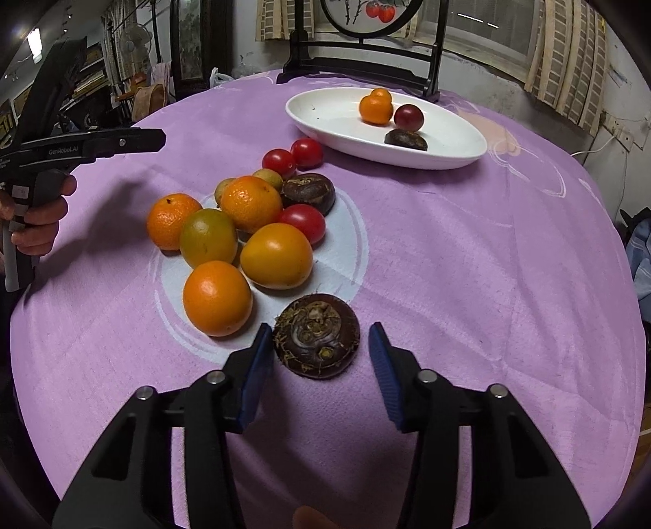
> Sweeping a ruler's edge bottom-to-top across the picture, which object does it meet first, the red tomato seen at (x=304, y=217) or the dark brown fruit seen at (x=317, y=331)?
The dark brown fruit.
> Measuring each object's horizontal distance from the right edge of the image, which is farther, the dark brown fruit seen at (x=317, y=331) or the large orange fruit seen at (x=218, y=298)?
The large orange fruit.
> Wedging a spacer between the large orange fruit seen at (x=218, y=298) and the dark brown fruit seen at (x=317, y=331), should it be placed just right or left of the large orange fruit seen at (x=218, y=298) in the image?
Right.
